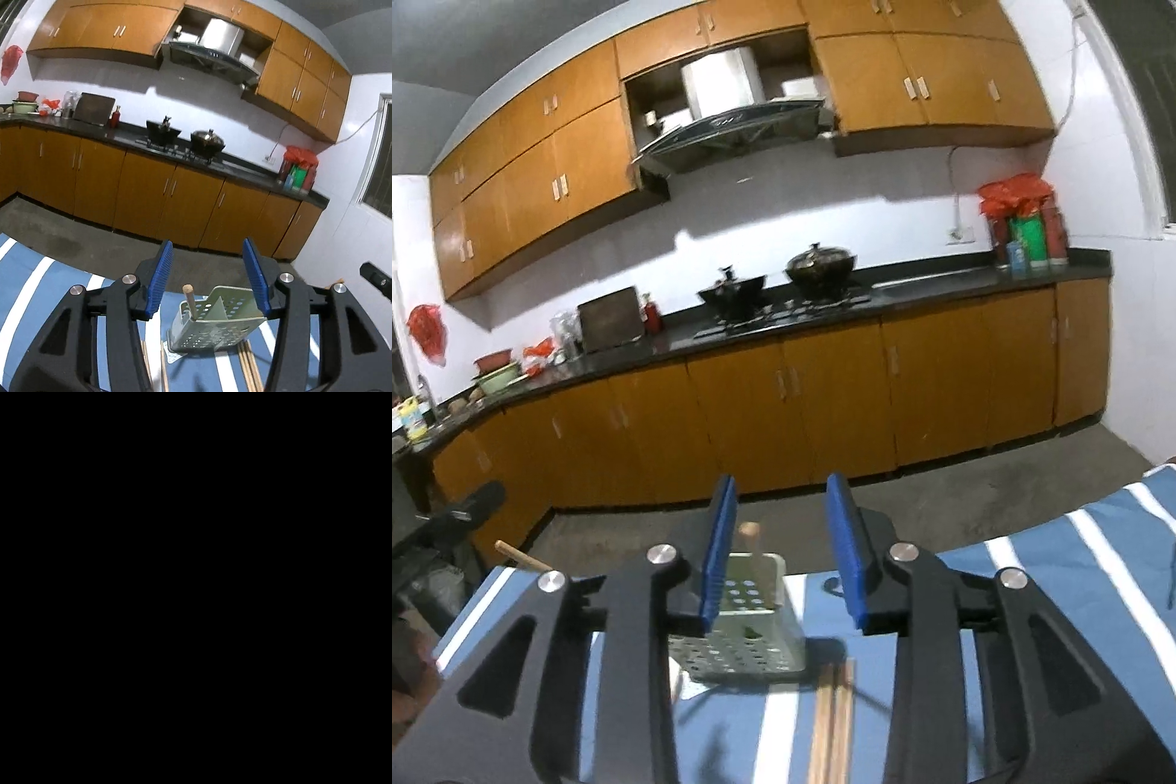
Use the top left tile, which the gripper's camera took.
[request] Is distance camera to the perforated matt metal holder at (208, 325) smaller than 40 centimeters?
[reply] yes
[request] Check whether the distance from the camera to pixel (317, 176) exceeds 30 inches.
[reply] yes
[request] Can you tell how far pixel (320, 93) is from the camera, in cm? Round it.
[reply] 138 centimeters
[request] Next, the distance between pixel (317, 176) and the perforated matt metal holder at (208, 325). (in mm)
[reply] 2186 millimeters
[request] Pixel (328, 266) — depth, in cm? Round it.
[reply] 137 centimeters
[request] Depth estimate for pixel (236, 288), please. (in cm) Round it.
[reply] 27 centimeters
